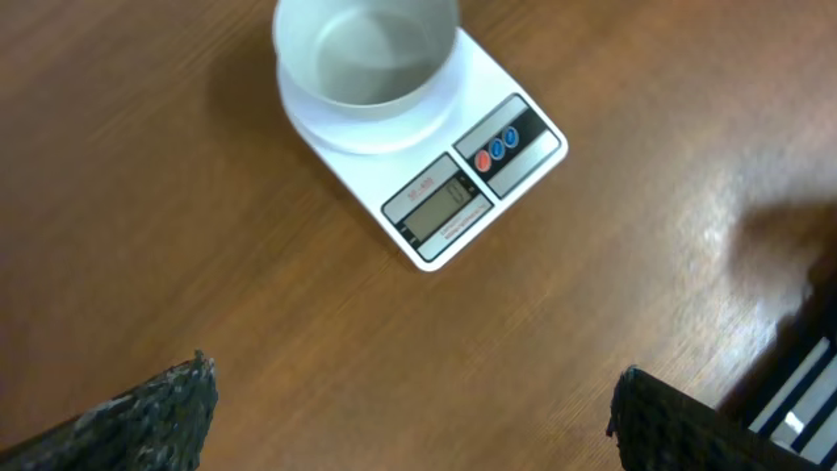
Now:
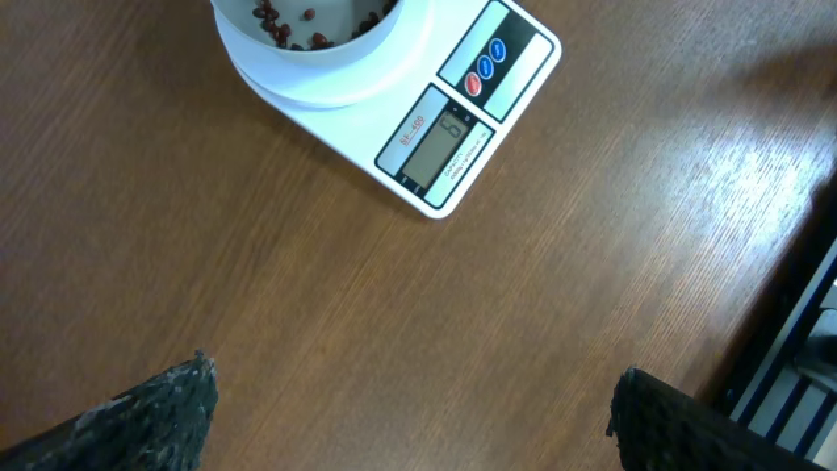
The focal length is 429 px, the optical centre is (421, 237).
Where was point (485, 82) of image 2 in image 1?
[494, 161]
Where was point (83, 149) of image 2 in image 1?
[136, 141]
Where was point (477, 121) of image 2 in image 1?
[480, 193]
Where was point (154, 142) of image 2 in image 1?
[197, 149]
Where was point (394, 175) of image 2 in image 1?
[396, 223]
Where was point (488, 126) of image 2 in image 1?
[488, 200]
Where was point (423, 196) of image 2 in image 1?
[417, 248]
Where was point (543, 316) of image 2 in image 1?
[504, 385]
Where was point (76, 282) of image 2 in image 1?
[93, 253]
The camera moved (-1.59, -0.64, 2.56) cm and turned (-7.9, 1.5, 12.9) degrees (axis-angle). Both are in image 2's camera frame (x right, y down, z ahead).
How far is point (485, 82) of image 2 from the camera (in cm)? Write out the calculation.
Same point in image 1: (494, 161)
Lens distortion: small
Without the rotation = (494, 161) rotated by (7.9, -1.5, -12.9) degrees = (459, 85)
Shift in x = 459 - 485 = -26 px
Pixels from centre = 459 - 421 = 38 px
Depth = (focal length × move right - pixels from centre × move ahead) / shift = (429 × (-1.59) - 38 × 2.56) / (-26) = (-682.11 - 97.28) / (-26) = -779.39 / (-26) = 30.0 cm
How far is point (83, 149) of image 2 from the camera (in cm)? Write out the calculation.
Same point in image 1: (136, 141)
Lens distortion: small
Without the rotation = (136, 141) rotated by (7.9, -1.5, -12.9) degrees = (88, 147)
Shift in x = 88 - 83 = 5 px, too small to triangulate
Depth by eye ≈ 31.4 cm
